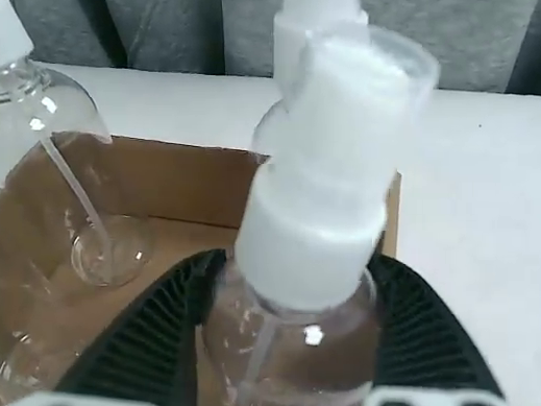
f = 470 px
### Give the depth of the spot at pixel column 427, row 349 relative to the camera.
3.6 in

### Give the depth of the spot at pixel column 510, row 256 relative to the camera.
8.6 in

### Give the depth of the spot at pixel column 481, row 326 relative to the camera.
7.8 in

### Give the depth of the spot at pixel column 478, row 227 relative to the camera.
9.0 in

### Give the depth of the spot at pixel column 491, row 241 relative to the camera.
8.8 in

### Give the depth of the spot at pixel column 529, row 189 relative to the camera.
9.5 in

